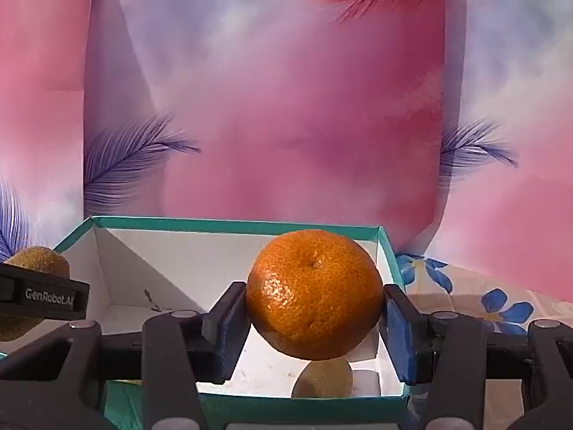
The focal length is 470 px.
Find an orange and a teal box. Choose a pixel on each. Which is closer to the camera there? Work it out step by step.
Orange: pixel (314, 286), depth ≈ 12.0 cm
Teal box: pixel (142, 267), depth ≈ 44.3 cm
Compare the depths: 12.0 < 44.3
Closer: orange
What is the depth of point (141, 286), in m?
0.453
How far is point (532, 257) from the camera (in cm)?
48.5
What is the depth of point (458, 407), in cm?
6.2
